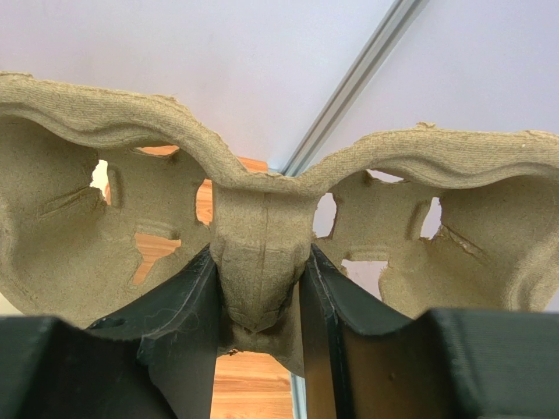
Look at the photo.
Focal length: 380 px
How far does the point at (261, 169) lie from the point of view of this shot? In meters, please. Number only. 0.814
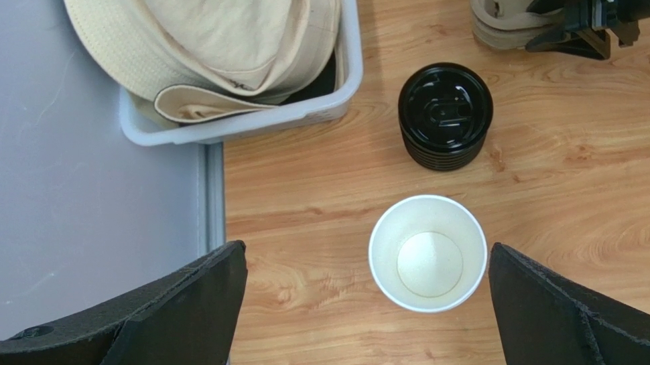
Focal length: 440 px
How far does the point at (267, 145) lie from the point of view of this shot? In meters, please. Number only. 0.549
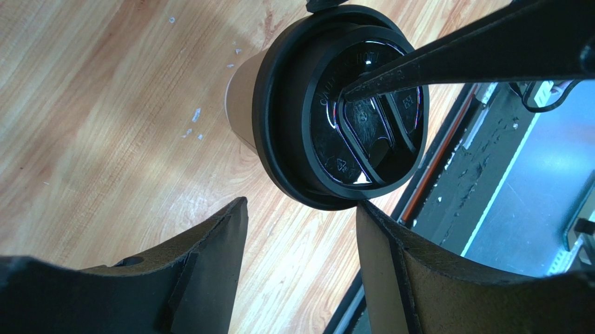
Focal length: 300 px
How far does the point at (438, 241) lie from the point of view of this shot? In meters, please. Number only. 0.356
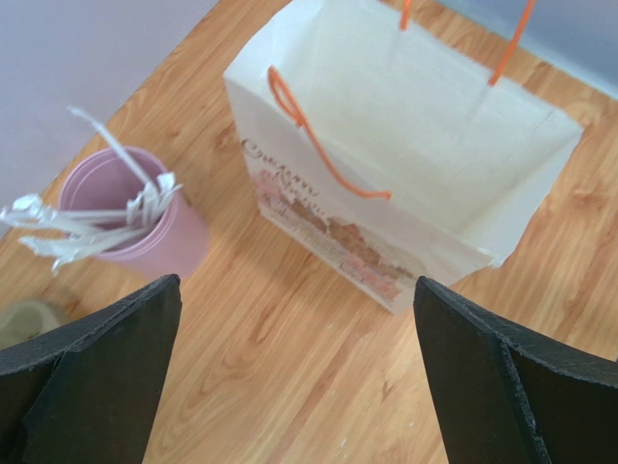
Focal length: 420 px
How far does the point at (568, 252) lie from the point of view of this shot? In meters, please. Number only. 0.528
